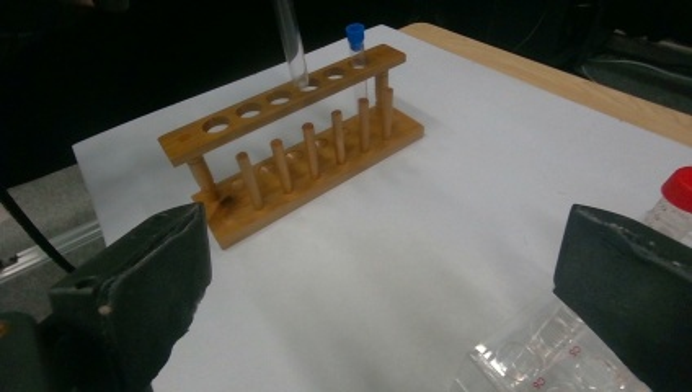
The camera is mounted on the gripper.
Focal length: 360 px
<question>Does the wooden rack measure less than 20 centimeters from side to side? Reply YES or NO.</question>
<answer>YES</answer>
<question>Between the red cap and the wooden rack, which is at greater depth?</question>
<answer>the wooden rack</answer>
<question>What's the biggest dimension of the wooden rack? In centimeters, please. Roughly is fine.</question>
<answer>19 centimeters</answer>
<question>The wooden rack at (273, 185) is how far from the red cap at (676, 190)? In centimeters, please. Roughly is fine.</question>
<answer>28 centimeters</answer>
